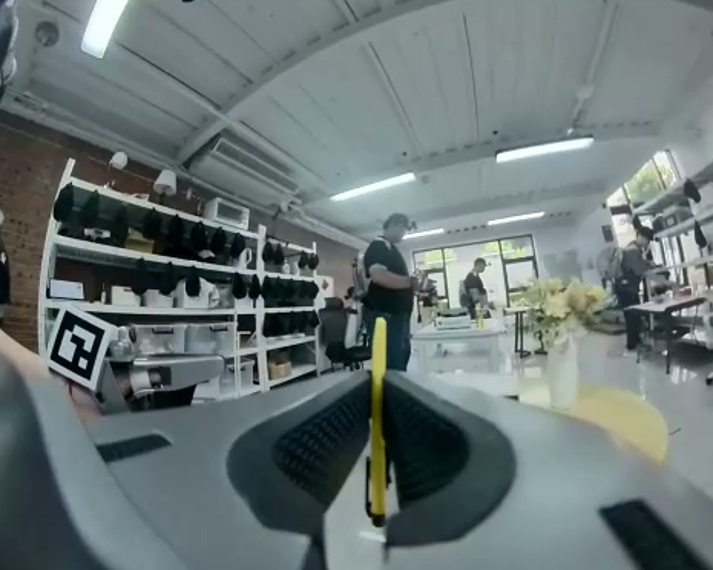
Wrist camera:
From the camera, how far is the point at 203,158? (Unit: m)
2.211 m
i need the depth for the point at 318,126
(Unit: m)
2.287 m
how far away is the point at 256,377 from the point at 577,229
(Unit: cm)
678.6 cm
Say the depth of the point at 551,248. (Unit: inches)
164.3 in
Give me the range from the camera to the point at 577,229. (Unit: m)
3.823 m
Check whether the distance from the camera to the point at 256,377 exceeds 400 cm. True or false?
False
